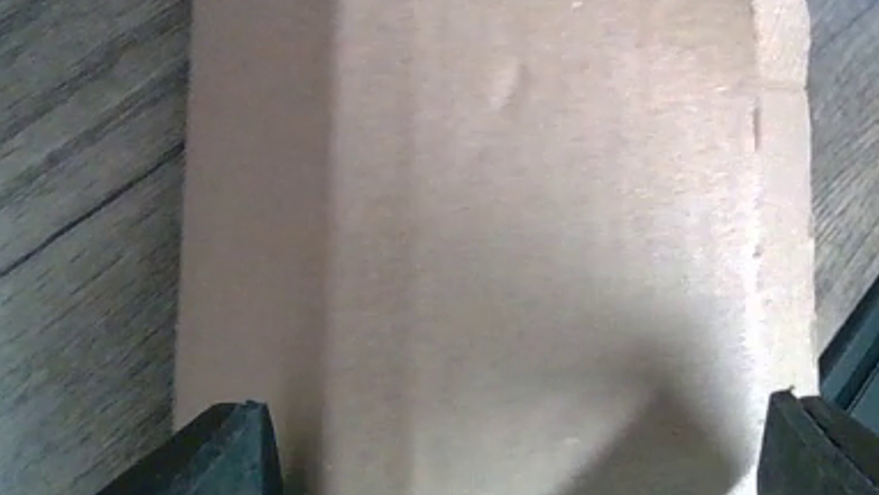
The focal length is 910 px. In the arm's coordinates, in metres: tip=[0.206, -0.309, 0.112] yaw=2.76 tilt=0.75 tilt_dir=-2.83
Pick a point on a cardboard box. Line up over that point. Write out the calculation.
Cardboard box: at (498, 247)
Going straight down, the gripper lands at: (521, 451)
Offset right in the image ≈ -0.001 m
Offset up in the image ≈ 0.021 m
Image right, in the arm's axes = (cos(yaw), sin(yaw)) = (cos(2.76), sin(2.76)) = (-0.928, 0.372)
Image up, in the arm's axes = (-sin(yaw), cos(yaw)) = (-0.372, -0.928)
Move = offset right · image right + offset up · image up = -0.001 · (-0.928, 0.372) + 0.021 · (-0.372, -0.928) = (-0.007, -0.020) m
Goal = tip + move = (0.206, -0.309) + (-0.007, -0.020) = (0.199, -0.329) m
Length of the move = √((-0.007)² + (-0.020)²) = 0.021 m
Already lined up (within 0.02 m)? 0.021 ≥ 0.02, so no
